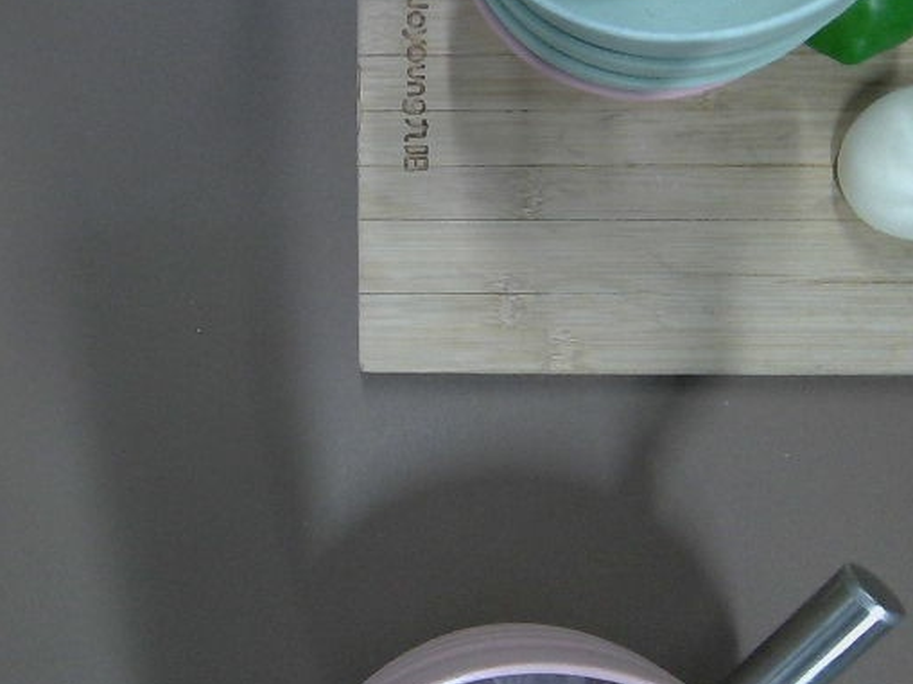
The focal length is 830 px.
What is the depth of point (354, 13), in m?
0.352
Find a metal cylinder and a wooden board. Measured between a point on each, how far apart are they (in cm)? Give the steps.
Metal cylinder: at (854, 609), depth ≈ 22.9 cm
Wooden board: at (574, 232), depth ≈ 34.3 cm
Offset in the image plane ≈ 12.0 cm
Depth offset = 34.3 - 22.9 = 11.4 cm
Distance = √(offset in the image plane² + depth offset²) = √(12.0² + 11.4²) = 16.6 cm
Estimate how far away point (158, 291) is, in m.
0.362
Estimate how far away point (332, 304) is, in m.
0.358
